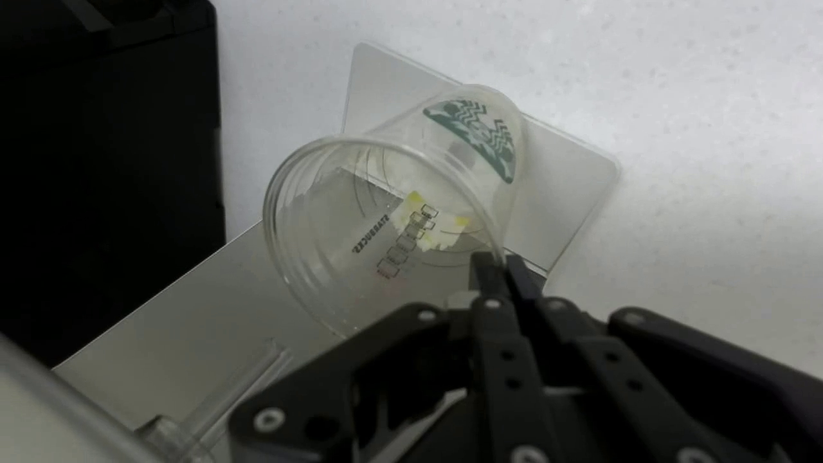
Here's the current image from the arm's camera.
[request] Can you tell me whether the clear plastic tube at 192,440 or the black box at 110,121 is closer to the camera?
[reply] the clear plastic tube
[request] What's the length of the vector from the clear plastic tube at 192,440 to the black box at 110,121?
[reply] 279 millimeters
